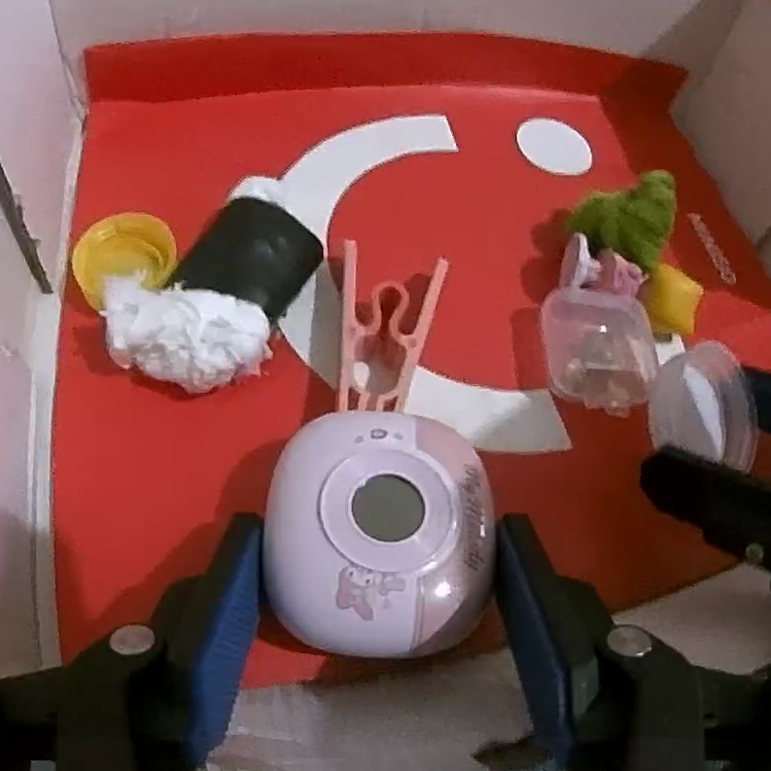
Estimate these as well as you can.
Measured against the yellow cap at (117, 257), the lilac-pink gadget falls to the right in the image.
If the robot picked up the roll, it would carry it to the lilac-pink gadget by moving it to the right in the frame.
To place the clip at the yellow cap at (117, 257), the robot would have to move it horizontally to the left in the image.
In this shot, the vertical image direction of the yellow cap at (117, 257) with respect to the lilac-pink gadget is up.
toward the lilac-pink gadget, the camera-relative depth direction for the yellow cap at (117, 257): closer
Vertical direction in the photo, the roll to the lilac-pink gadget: down.
